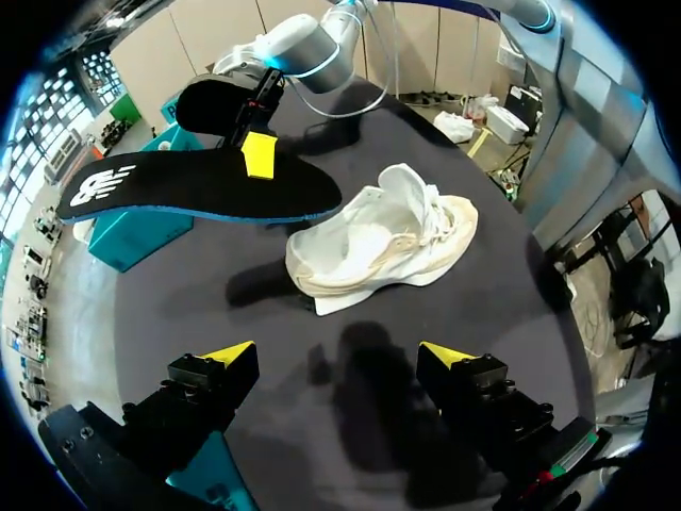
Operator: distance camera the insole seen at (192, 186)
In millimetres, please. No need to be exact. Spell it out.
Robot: one hundred seventeen millimetres
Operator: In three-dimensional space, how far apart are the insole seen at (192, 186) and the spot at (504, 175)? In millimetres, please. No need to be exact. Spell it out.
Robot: one thousand two hundred sixty-nine millimetres
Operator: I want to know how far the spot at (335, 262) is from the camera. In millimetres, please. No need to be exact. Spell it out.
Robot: two hundred sixty-five millimetres
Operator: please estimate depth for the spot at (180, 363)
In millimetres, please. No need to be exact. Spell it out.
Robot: sixty-two millimetres
